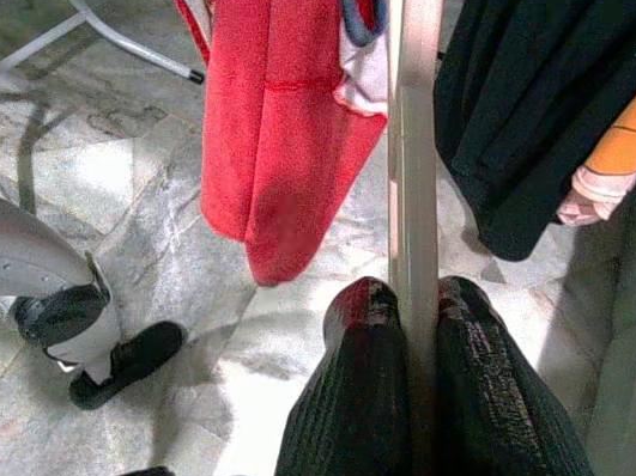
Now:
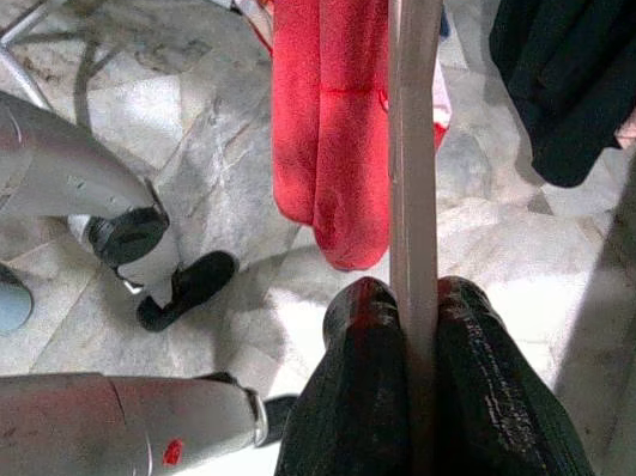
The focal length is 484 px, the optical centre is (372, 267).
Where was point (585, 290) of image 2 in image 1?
[539, 355]
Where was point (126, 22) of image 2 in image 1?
[80, 86]
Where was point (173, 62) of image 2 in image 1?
[127, 127]
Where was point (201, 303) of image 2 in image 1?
[143, 377]
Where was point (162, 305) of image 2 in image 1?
[98, 381]
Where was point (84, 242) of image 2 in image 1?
[9, 321]
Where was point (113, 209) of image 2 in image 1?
[44, 288]
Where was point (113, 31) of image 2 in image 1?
[65, 94]
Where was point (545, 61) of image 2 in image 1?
[493, 140]
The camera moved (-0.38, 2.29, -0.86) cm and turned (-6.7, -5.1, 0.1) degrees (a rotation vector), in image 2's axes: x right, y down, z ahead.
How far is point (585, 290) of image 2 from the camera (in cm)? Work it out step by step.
Match in image 1: (539, 355)
Lens distortion: small
Without the rotation = (539, 355) rotated by (6.7, 5.1, -0.1) degrees = (586, 299)
Shift in y = 299 - 290 = 9 px, too small to triangulate
Estimated depth ≈ 90.4 cm
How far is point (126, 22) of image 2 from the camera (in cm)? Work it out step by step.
Match in image 1: (80, 86)
Lens distortion: small
Without the rotation = (80, 86) rotated by (6.7, 5.1, -0.1) degrees = (123, 30)
Shift in y = 30 - 22 = 8 px, too small to triangulate
Estimated depth ≈ 104.2 cm
